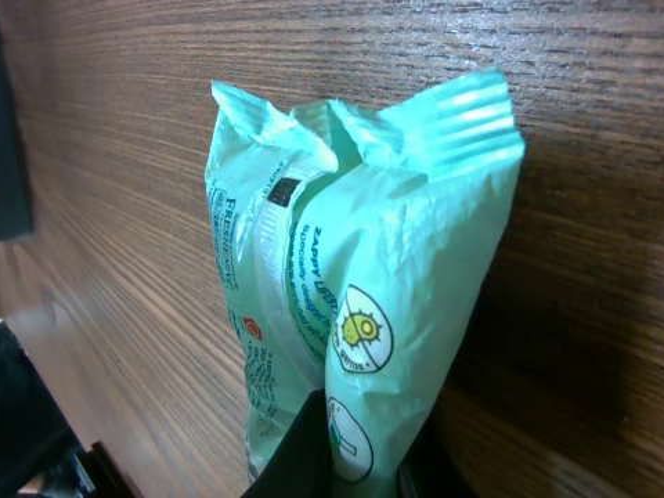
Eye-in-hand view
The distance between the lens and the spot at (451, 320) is 6.1 cm.
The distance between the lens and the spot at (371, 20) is 9.5 cm.
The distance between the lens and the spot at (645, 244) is 6.6 cm.
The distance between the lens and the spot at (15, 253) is 48.4 cm.
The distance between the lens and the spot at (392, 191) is 6.5 cm.
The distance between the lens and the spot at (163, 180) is 18.7 cm.
